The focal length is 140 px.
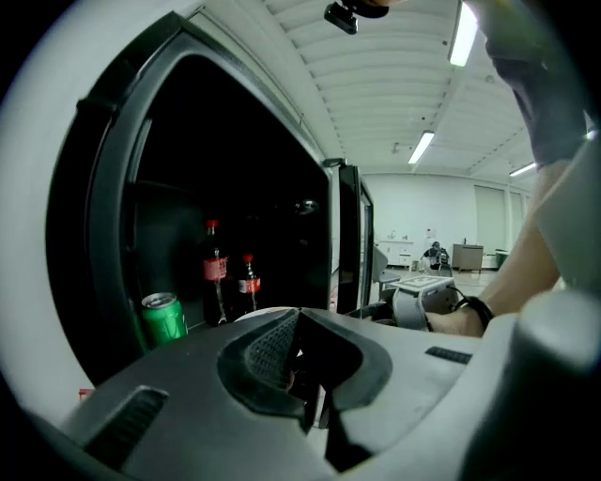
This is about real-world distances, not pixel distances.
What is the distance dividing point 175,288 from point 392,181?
4.70m

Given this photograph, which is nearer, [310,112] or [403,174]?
[310,112]

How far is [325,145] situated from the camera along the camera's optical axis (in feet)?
7.92

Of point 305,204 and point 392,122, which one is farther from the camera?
point 392,122

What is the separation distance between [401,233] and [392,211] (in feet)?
2.10

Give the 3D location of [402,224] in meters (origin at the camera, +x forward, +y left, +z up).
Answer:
(3.392, -2.836, 0.428)

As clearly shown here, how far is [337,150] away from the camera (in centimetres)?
278.7

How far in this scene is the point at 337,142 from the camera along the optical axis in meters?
2.59

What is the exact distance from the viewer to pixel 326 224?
31.6cm

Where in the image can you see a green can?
(165, 318)

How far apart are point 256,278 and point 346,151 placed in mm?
3712

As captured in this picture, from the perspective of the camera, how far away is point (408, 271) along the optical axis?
10.038ft

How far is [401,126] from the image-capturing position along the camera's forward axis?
1.84 m

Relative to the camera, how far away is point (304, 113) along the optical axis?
1.61 m

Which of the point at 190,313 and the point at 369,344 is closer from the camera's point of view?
the point at 369,344

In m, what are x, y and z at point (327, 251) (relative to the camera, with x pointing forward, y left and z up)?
(0.319, -0.065, -0.024)

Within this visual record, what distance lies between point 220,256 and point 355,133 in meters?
3.26

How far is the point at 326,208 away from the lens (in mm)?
314
